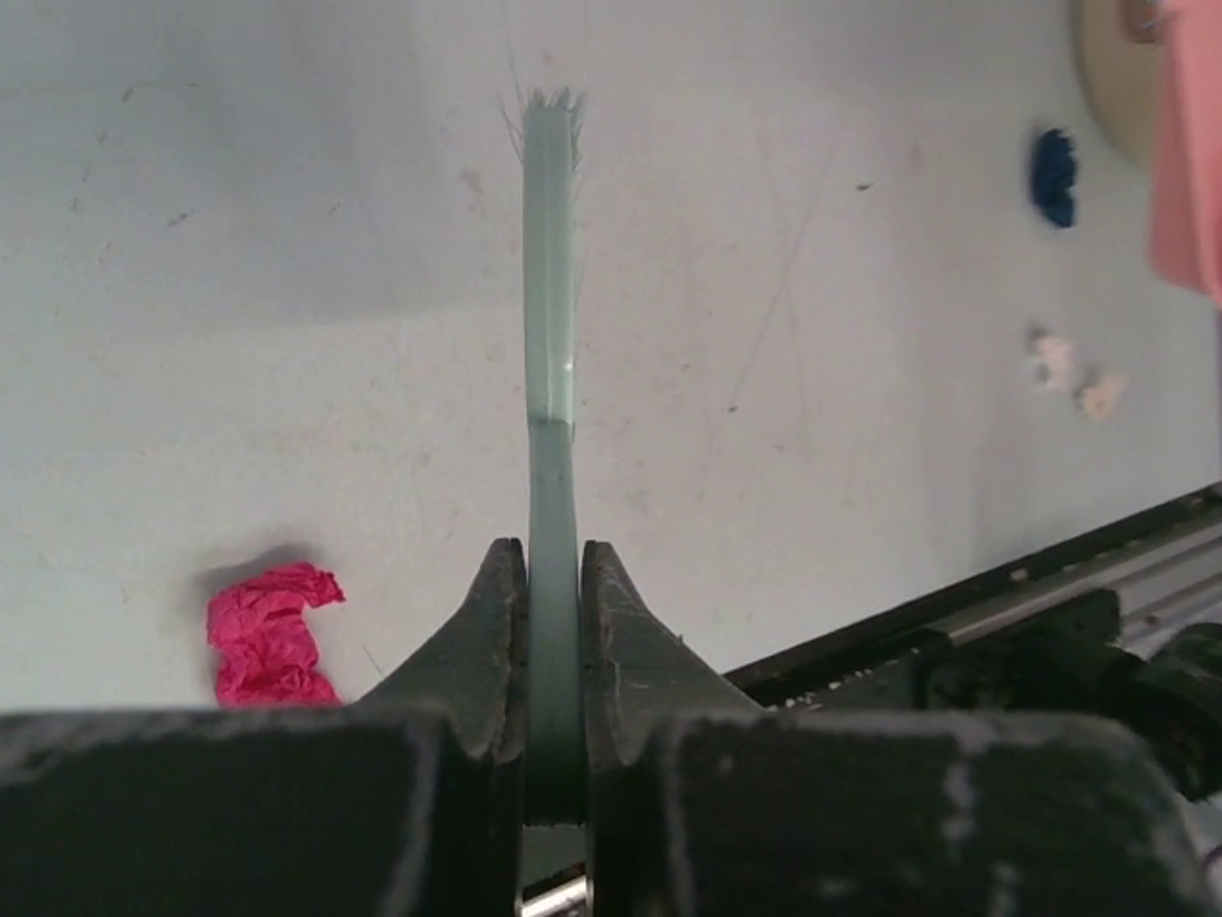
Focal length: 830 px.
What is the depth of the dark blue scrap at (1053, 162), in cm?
53.0
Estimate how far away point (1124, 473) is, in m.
0.60
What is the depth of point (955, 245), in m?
0.51
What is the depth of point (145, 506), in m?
0.32
